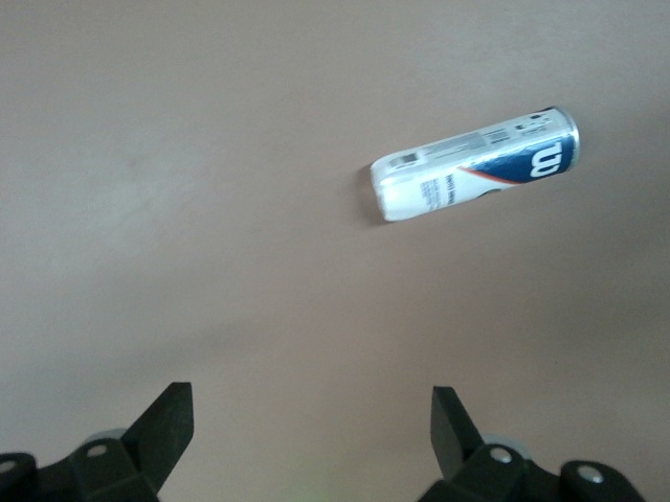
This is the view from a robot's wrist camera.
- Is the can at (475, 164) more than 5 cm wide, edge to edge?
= yes
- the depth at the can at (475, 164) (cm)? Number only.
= 42.2
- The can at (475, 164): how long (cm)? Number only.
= 21.9
